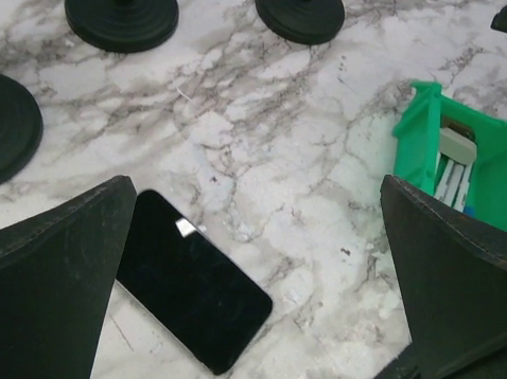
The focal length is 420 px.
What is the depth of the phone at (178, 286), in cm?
31.0
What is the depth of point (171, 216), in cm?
34.1
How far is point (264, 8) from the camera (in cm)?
48.2
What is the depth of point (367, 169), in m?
0.43
